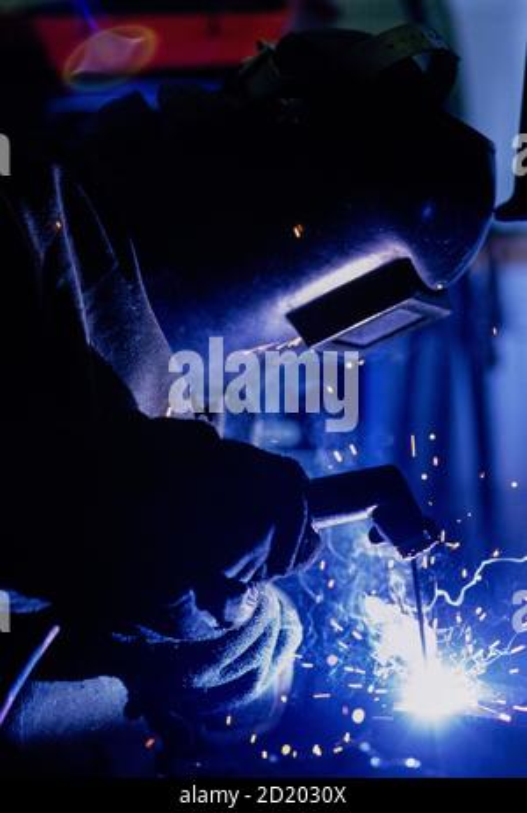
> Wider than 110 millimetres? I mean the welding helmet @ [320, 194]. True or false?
true
